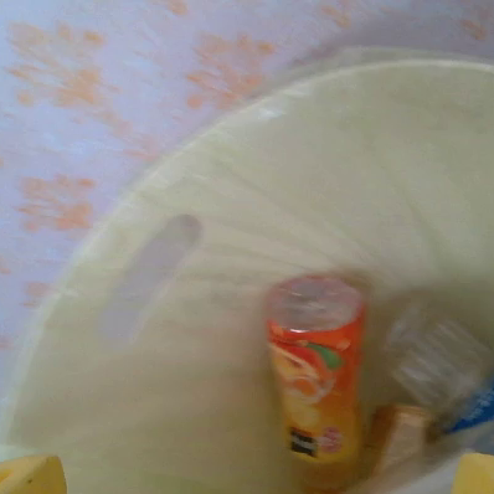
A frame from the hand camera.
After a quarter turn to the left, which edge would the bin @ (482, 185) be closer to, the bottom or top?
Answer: Top
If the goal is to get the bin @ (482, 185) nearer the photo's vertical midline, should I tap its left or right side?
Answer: Right
